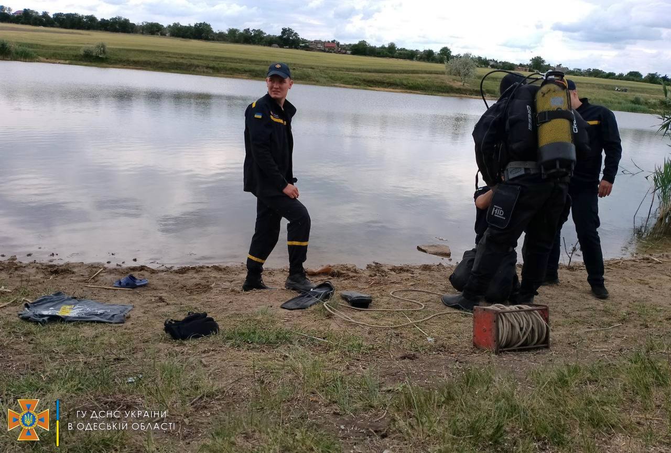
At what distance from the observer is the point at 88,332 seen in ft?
15.0

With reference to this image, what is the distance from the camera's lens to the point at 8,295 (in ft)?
17.8

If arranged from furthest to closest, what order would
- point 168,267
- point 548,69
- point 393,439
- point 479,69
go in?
1. point 479,69
2. point 168,267
3. point 548,69
4. point 393,439

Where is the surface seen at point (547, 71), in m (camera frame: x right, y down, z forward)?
(1.92, -1.41, 5.45)

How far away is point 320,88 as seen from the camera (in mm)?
47969

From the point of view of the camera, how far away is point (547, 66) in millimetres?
6098

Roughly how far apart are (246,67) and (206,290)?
170 feet

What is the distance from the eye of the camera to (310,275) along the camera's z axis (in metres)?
7.38

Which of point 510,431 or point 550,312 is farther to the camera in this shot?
point 550,312

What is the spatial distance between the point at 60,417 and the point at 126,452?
49 centimetres

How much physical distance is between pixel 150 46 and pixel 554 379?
6917 centimetres

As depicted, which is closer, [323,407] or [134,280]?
[323,407]

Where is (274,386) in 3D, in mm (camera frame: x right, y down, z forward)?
(-365, 952, 3580)

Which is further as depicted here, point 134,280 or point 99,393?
point 134,280

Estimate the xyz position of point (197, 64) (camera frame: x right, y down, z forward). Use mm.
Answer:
(-12611, -14845, 54938)

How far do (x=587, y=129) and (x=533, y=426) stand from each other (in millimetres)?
4129

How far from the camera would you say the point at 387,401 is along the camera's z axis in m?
3.36

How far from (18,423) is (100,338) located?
61.3 inches

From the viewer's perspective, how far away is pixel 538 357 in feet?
14.5

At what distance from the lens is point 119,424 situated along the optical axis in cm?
297

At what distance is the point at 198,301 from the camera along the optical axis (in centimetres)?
586

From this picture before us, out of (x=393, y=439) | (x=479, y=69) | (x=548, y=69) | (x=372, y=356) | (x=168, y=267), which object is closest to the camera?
(x=393, y=439)

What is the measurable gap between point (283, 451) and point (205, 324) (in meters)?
1.99
